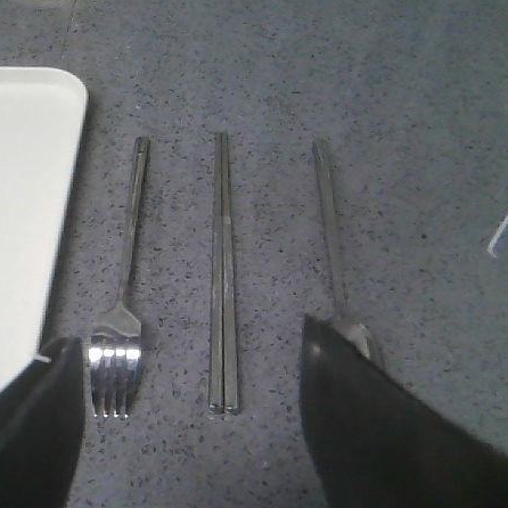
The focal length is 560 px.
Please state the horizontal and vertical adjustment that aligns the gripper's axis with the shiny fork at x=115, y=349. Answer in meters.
Move the gripper 0.038 meters left and 0.085 meters down.
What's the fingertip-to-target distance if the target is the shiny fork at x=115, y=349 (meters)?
Estimated at 0.168 meters.
